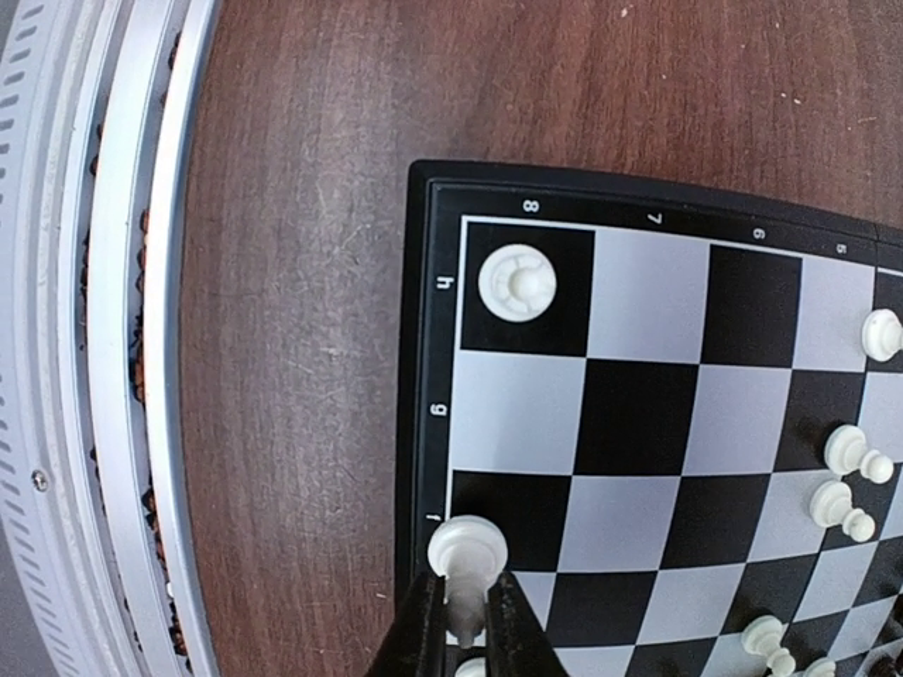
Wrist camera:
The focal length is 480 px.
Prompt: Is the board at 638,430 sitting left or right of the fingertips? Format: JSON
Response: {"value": "right"}

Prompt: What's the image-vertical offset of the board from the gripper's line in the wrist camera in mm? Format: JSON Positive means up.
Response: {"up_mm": 17}

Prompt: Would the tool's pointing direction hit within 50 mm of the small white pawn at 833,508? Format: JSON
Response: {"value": false}

